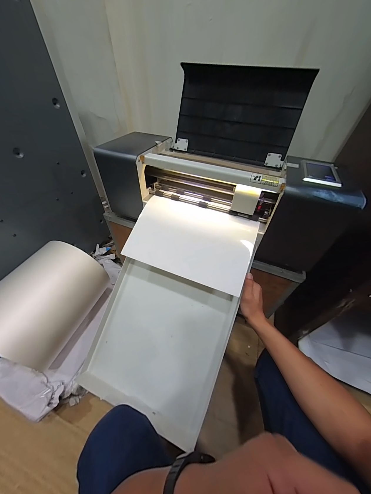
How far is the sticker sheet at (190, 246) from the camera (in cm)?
47.2
